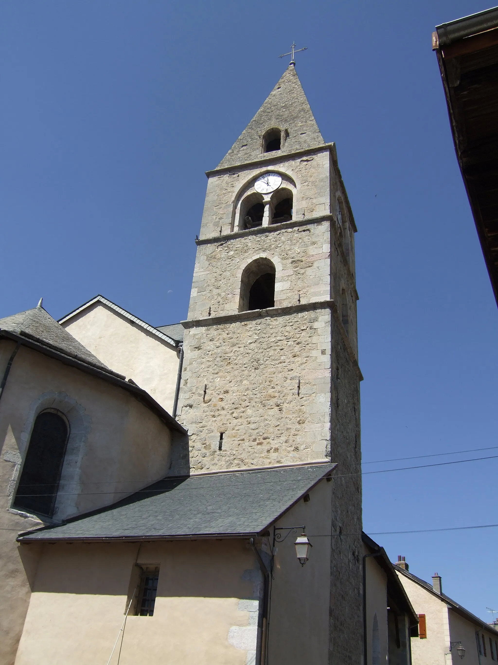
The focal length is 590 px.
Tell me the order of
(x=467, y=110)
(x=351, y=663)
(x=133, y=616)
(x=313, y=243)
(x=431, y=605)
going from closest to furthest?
1. (x=467, y=110)
2. (x=133, y=616)
3. (x=351, y=663)
4. (x=313, y=243)
5. (x=431, y=605)

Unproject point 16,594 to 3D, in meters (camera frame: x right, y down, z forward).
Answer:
(-3.74, 4.21, 9.55)

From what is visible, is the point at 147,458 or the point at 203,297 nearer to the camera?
the point at 147,458

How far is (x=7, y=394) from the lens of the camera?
10547 mm

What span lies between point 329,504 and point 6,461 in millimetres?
6028

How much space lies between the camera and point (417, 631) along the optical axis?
20.3m

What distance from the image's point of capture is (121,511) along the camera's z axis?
1077 centimetres

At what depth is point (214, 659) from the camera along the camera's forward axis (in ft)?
26.4

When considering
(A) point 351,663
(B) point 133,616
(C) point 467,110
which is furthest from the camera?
(A) point 351,663

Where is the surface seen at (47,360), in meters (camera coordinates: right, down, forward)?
(-3.85, 0.53, 11.31)

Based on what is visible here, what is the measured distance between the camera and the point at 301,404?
12867mm

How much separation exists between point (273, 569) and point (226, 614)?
0.97 metres

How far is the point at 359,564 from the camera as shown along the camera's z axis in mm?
13711

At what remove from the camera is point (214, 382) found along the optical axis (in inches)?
550

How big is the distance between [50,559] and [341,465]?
6286mm

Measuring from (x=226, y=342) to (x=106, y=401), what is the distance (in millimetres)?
3581

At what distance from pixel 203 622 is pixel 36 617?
118 inches

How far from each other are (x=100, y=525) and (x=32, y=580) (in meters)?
1.37

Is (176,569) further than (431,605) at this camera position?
No

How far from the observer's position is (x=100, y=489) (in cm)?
1141

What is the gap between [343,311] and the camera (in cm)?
1683

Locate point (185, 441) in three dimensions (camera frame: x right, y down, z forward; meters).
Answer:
(-1.43, 2.47, 13.41)

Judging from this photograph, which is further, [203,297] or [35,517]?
[203,297]
